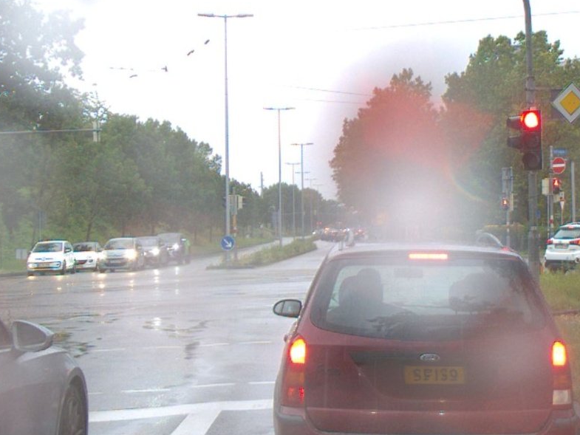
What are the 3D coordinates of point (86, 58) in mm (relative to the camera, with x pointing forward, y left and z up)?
(66112, 11016, 8231)

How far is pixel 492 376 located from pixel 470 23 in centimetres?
1117

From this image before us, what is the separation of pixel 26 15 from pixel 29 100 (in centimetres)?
434

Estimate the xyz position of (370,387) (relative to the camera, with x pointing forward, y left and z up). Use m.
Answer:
(6.07, -0.41, -0.83)

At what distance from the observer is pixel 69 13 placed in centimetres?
6545

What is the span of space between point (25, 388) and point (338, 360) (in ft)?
5.06

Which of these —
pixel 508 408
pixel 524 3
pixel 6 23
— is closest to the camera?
pixel 508 408

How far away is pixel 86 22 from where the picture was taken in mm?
67589

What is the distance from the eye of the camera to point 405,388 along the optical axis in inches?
239

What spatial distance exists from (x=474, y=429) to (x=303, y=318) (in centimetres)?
102

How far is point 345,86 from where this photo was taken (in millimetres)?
6174

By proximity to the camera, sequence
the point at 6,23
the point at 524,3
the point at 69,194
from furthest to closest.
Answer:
the point at 69,194, the point at 6,23, the point at 524,3

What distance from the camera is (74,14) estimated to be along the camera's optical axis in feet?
215

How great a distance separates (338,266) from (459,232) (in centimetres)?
65

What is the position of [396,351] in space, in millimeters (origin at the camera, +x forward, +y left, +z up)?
(6059, -544, -655)

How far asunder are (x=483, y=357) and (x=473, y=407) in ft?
0.79

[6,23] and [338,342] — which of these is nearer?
[338,342]

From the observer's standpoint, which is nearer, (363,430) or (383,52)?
(363,430)

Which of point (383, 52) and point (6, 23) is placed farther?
point (6, 23)

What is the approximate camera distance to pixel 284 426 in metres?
6.08

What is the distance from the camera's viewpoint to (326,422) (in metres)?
6.07

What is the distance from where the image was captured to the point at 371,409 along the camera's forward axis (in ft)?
19.8

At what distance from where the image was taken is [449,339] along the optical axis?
6.05 metres
